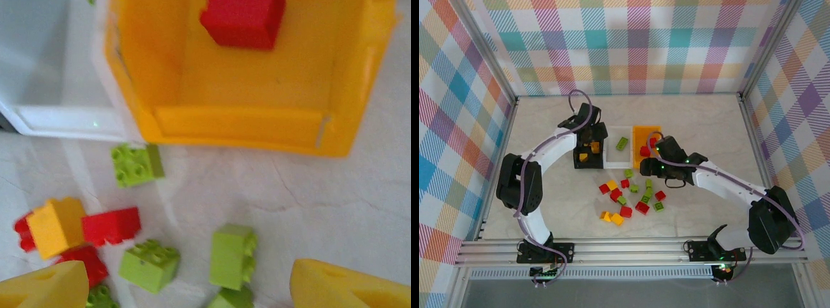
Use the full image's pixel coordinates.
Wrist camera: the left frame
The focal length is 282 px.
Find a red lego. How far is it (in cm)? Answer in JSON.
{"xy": [243, 18], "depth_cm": 15.7}
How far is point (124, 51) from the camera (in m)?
0.140
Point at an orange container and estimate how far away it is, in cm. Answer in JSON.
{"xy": [245, 129], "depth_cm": 15.4}
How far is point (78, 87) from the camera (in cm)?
24.7
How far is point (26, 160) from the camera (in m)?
0.276
